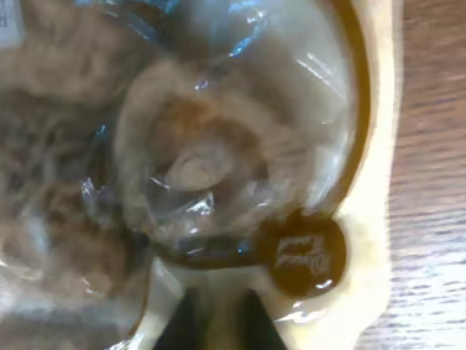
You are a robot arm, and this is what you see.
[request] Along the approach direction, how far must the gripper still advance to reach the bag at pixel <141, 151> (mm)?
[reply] about 21 millimetres
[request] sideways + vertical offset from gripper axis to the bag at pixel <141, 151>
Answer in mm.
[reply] left 21 millimetres, up 31 millimetres
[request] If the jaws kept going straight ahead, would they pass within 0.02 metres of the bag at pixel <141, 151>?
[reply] no
